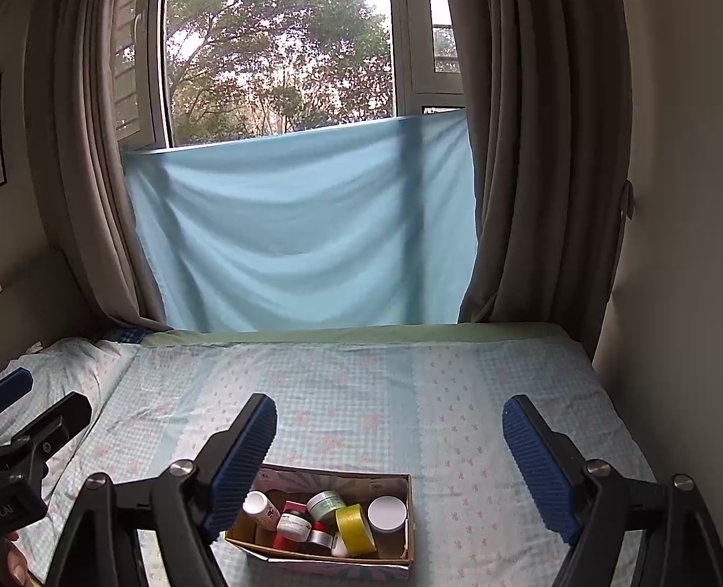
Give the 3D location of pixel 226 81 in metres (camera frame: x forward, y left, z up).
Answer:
(0.914, 0.479, 0.740)

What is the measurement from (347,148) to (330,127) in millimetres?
92

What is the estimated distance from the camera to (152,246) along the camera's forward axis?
1.204 m

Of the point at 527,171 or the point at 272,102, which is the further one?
the point at 272,102

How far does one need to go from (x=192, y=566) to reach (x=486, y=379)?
852 mm

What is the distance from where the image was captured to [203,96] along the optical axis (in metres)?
0.940

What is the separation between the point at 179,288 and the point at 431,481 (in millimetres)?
1247

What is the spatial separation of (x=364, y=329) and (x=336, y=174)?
50.7 centimetres

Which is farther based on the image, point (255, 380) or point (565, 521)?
point (255, 380)

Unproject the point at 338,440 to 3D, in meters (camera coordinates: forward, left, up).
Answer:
(0.696, 0.055, -0.328)

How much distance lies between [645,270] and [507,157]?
508mm

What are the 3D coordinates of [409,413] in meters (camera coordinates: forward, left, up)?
(0.741, -0.111, -0.282)

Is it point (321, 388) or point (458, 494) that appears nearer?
point (458, 494)

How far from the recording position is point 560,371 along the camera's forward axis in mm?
770

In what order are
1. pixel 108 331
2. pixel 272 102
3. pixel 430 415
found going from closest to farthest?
pixel 430 415 → pixel 272 102 → pixel 108 331

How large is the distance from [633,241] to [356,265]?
3.047 feet

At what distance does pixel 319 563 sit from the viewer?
39.7 cm

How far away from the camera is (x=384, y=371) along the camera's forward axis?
0.870 m

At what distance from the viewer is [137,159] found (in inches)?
39.56

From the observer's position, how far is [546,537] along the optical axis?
1.378 ft

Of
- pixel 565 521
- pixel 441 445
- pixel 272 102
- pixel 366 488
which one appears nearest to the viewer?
pixel 565 521

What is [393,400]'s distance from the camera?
781 mm

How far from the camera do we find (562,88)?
2.027 feet
